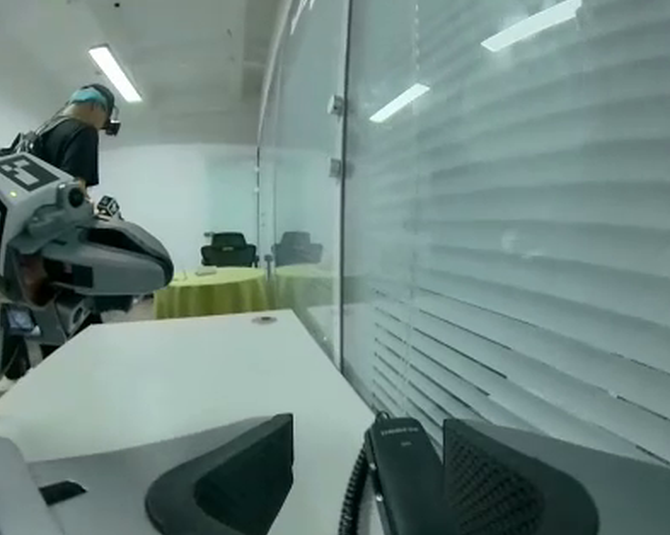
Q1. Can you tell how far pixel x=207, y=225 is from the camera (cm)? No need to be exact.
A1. 387 centimetres

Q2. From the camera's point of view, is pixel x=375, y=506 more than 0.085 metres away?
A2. yes

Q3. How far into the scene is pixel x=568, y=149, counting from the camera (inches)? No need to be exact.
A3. 4 inches

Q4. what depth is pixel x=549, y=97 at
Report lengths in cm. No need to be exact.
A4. 11 centimetres

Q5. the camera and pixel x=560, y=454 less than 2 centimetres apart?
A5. no

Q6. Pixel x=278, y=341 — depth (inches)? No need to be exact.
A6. 21 inches

